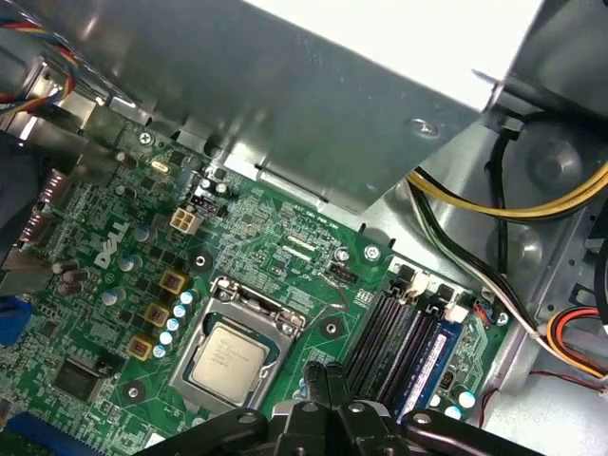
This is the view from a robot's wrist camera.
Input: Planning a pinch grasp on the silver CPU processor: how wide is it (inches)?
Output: About 1.8 in
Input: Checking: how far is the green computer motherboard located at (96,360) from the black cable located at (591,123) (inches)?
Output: About 11.4 in
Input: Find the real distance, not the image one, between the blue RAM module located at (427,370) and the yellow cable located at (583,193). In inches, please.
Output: About 3.7 in
